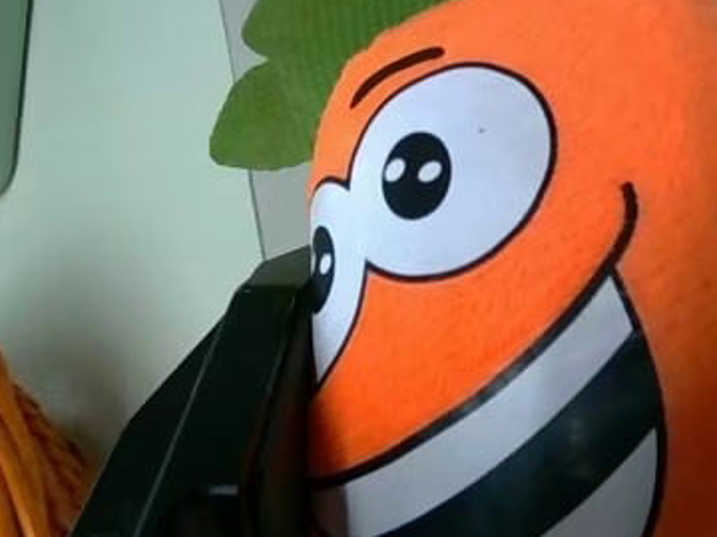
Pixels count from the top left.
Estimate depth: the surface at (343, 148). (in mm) I'd estimate 90 mm.
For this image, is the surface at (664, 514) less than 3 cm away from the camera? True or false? false
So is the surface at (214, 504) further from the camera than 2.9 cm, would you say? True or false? true
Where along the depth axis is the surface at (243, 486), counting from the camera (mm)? 64 mm or so.
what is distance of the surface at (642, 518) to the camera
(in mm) I'd say 62 mm.
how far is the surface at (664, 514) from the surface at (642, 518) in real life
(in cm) My estimate is 0.2 cm.
